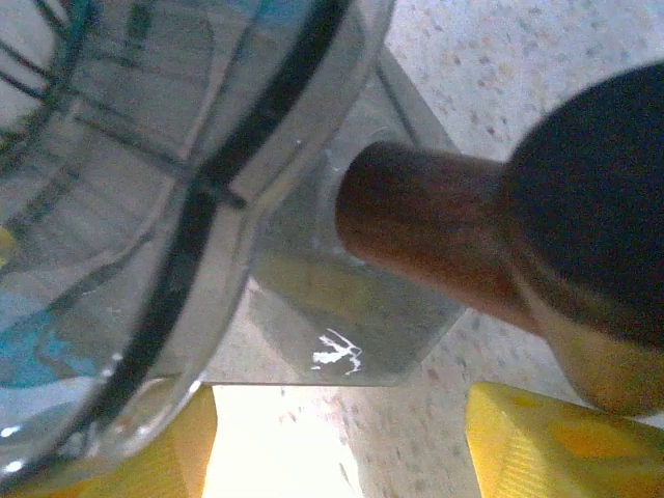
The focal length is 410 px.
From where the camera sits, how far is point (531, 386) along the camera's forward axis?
10.3 centimetres

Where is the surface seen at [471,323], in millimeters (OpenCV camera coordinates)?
(39, 20, 114)

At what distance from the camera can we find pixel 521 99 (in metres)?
0.124

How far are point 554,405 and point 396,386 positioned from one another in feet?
0.163

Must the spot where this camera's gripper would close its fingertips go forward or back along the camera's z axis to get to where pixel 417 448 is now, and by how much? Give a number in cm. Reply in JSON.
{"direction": "forward", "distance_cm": 1.9}

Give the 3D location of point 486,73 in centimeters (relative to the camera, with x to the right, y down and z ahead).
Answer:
(5.0, -5.9, 13.2)

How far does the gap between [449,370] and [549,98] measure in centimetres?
8.5

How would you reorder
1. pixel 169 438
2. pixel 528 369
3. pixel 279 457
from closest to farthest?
pixel 169 438 → pixel 528 369 → pixel 279 457

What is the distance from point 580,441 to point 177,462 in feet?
0.232

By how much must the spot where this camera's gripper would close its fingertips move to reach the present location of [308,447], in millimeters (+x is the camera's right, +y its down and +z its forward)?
(-9, 26, 34)

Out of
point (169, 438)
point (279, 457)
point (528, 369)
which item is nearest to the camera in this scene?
point (169, 438)

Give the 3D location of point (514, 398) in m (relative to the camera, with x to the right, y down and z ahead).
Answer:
(0.036, 0.029, 0.079)

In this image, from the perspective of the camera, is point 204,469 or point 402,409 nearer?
point 204,469

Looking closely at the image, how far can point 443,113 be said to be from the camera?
0.135 metres

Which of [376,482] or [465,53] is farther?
[465,53]

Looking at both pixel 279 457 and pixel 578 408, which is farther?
pixel 279 457

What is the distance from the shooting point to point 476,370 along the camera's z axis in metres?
0.110

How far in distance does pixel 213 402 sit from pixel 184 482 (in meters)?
0.019

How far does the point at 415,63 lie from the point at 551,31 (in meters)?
0.043

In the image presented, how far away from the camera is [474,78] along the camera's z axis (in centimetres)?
13.3

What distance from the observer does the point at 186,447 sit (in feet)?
0.254

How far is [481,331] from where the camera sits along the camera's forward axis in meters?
0.112

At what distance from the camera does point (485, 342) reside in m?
0.111

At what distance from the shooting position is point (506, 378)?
10.6 centimetres

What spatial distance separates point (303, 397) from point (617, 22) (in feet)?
0.483

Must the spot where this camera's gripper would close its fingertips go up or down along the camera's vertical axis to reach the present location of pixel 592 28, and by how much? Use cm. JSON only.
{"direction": "up", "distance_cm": 10.1}

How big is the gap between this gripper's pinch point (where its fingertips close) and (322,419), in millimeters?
39
